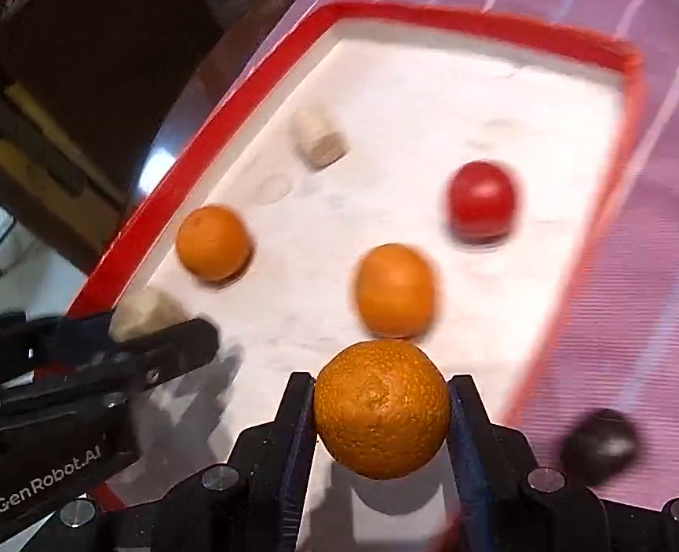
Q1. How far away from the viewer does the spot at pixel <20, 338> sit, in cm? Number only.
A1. 15.8

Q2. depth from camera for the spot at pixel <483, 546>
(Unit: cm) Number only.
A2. 7.1

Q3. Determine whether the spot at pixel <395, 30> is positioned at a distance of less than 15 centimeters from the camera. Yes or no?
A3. No.

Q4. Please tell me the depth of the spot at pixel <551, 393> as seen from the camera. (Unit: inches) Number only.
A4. 6.1

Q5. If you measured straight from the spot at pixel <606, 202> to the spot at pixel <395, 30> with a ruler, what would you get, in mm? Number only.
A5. 179

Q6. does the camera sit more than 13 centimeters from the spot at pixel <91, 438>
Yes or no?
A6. No.

